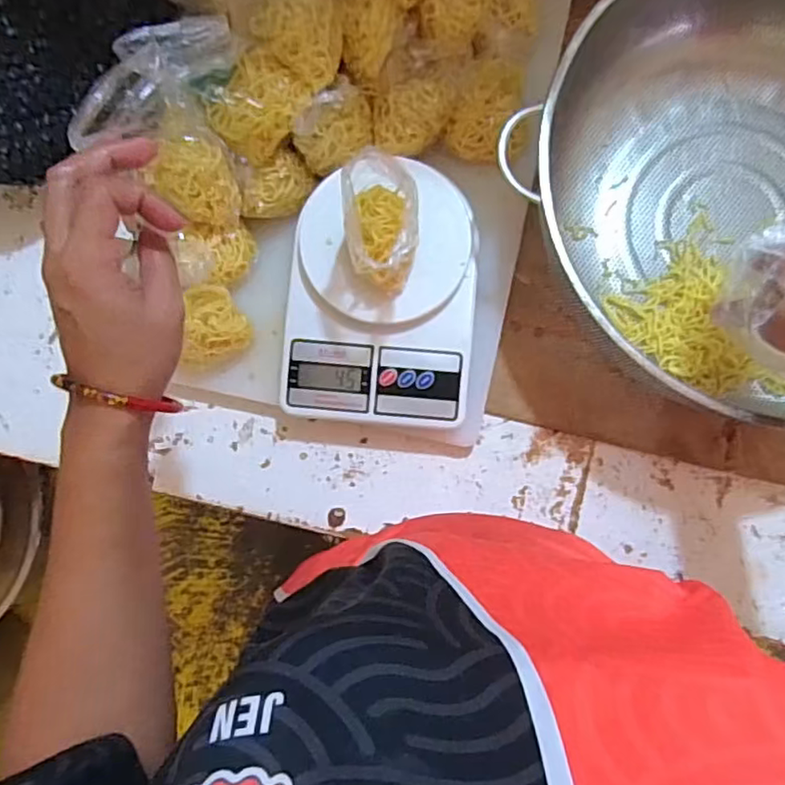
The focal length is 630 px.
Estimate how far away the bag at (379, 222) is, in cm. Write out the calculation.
Opposite edges: (376, 151), (382, 294)
Physical size: about 10.4 cm
Apparent size = sqrt((382 - 376)^2 + (294 - 151)^2) = 143 px
Distance = focal length * physical size / apparent size = 630 * 10.4 / 143 = 45.8 cm
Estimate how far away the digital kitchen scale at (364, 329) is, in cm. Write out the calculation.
Opposite edges: (400, 159), (400, 426)
Physical size: about 21.8 cm
Apparent size = 426 - 159 = 267 px
Distance = focal length * physical size / apparent size = 630 * 21.8 / 267 = 51.4 cm
